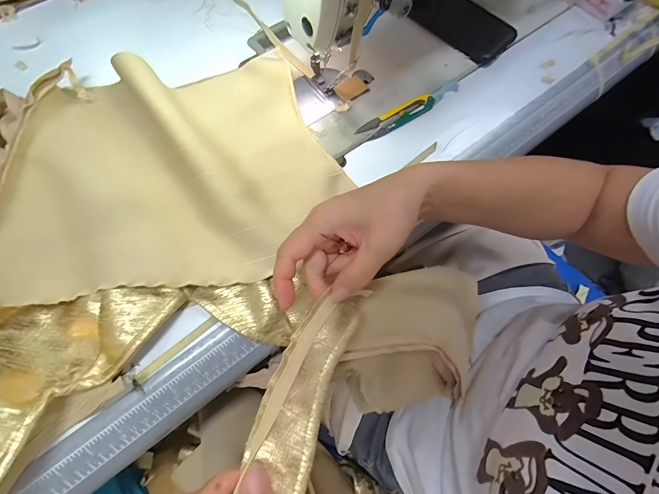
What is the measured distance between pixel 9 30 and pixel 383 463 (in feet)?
2.388

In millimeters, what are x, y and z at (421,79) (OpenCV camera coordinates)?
(115, -209, 425)

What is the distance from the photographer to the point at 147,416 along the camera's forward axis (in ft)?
0.966

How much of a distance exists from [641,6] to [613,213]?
381 mm

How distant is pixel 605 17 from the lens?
1.516 ft

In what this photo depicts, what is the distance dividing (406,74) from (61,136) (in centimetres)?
39.2

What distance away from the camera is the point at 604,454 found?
7.53 inches

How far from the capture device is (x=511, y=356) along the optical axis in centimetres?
30.8

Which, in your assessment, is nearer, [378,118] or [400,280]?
[400,280]

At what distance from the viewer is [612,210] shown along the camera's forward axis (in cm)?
28.7

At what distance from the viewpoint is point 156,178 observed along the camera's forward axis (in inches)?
13.53

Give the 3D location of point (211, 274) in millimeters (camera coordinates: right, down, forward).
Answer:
(-107, 25, 310)

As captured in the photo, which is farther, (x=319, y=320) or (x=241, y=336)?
(x=241, y=336)

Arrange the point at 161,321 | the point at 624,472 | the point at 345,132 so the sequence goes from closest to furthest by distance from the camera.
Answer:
the point at 624,472 → the point at 161,321 → the point at 345,132

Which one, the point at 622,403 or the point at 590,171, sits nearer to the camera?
the point at 622,403

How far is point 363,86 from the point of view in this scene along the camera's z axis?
412 mm

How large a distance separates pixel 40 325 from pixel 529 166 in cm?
45.3

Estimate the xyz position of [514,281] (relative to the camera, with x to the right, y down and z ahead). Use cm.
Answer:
(26.1, 4.8, 48.0)

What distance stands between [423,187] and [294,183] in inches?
5.89

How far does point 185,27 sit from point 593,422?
1.893 ft

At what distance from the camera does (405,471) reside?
15.37 inches

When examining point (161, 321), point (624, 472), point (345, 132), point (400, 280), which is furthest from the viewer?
point (345, 132)

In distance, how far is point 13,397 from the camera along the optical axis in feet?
0.835
